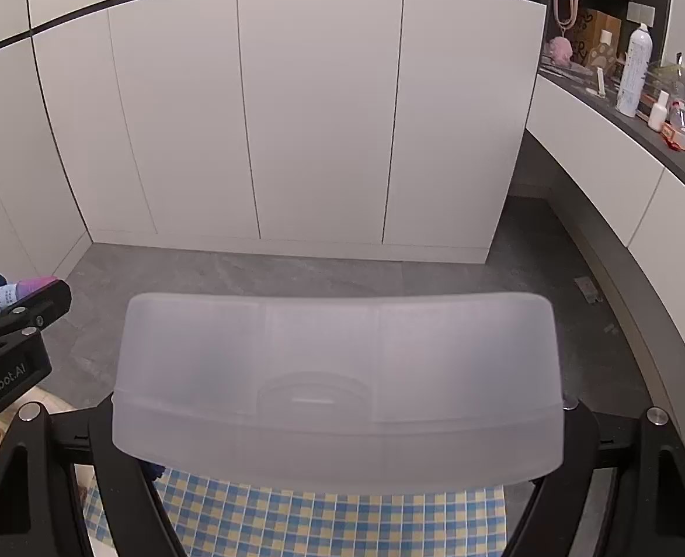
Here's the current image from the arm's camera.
[request] Depth reading at the frosted translucent plastic box at (337,387)? (Unit: millimeters) Format: JSON
[reply] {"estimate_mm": 70}
[request] Camera-to-pixel (336,164) range? (Unit: millimeters) Format: JSON
[reply] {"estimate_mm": 1124}
[request] What depth would a depth sensor at the camera report for pixel (361,93)? (Unit: millimeters) Format: JSON
[reply] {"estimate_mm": 950}
[request] Where along the depth axis is pixel (469,375), counting from the camera? (Unit: millimeters) Format: JSON
[reply] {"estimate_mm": 68}
[request] Is pixel (362,341) nearer to the camera than pixel (82,388), or the other way round? Format: JSON
[reply] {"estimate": "pixel (362,341)"}
[request] Looking at this photo, what's the depth of pixel (529,387)? (Unit: millimeters) Format: JSON
[reply] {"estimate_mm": 66}
[request] What's the as-the-crow-flies distance from the frosted translucent plastic box at (337,387) to pixel (469,375)? (Unit: millimeters) Format: JSON
[reply] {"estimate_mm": 26}
[request] distance camera pixel (475,401)
(Unit: millimeters) Format: JSON
[reply] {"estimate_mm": 66}
